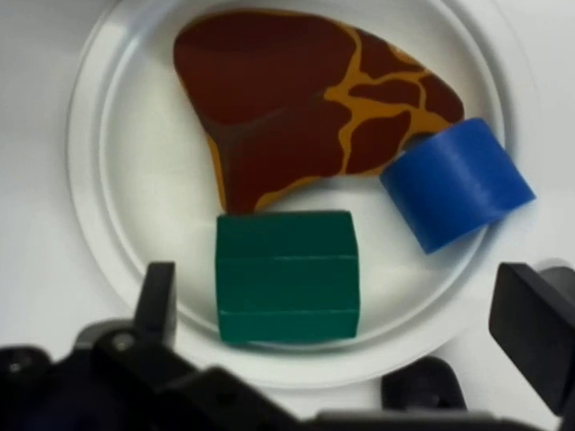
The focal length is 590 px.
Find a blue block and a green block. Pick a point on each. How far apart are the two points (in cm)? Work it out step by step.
Blue block: at (457, 184), depth ≈ 17.0 cm
Green block: at (289, 279), depth ≈ 16.5 cm
Offset across the image ≈ 5.6 cm
Depth offset = 17.0 - 16.5 = 0.5 cm
Total distance = √(offset across the image² + depth offset²) = √(5.6² + 0.5²) = 5.6 cm
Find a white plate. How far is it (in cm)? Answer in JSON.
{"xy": [87, 142], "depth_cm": 19.6}
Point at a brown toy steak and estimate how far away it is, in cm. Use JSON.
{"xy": [282, 78], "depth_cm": 18.6}
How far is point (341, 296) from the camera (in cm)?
16.5
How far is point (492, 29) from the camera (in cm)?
18.1
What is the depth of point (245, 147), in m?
0.189
